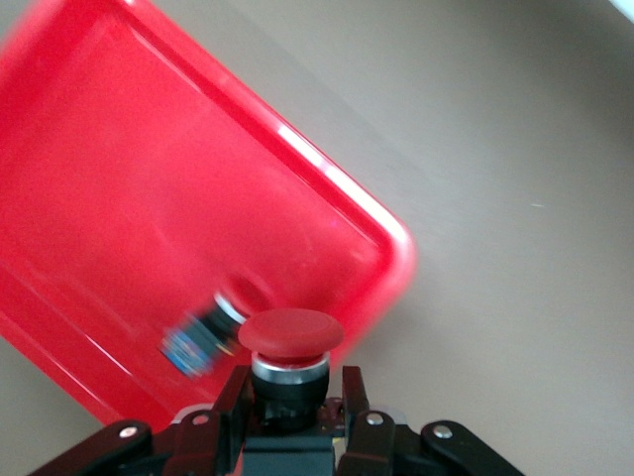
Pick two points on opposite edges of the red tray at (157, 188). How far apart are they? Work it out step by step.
True span ~ 25.9 cm
Edges: (33, 360), (261, 99)
Apparent span = sqrt((261 - 33)**2 + (360 - 99)**2) = 347 px
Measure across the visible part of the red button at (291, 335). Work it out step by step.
True span ~ 3.9 cm
Edges: (239, 335), (343, 335)
Apparent span = 343 - 239 = 104 px
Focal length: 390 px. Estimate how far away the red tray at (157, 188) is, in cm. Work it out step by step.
Depth = focal length * true span / apparent span = 390 * 25.9 / 347 = 29.1 cm
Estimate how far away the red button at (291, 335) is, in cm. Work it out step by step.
Depth = focal length * true span / apparent span = 390 * 3.9 / 104 = 14.6 cm
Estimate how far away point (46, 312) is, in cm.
30.9
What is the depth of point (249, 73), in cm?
29.3
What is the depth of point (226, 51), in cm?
29.2
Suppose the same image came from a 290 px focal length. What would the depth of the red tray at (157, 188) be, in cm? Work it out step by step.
Depth = focal length * true span / apparent span = 290 * 25.9 / 347 = 21.6 cm
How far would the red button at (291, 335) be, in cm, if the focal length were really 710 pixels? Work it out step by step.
Depth = focal length * true span / apparent span = 710 * 3.9 / 104 = 26.6 cm
